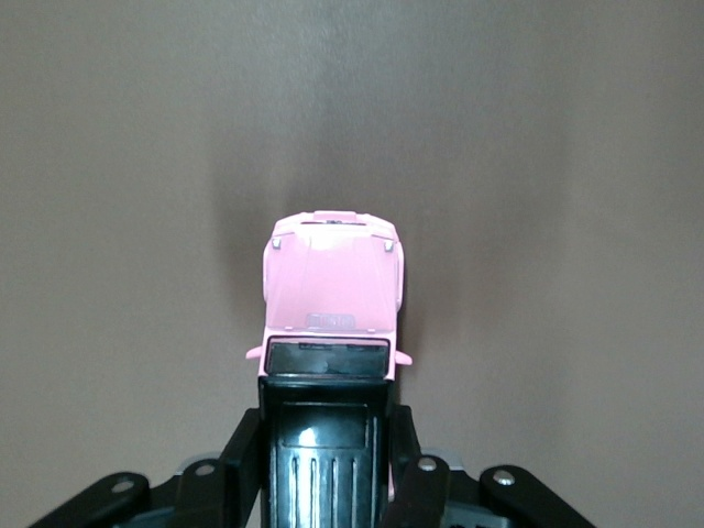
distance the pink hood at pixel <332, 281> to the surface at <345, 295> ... 0.007m.
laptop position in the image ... Not in the image.
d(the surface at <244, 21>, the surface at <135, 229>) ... 0.095m.
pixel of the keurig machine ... Not in frame.
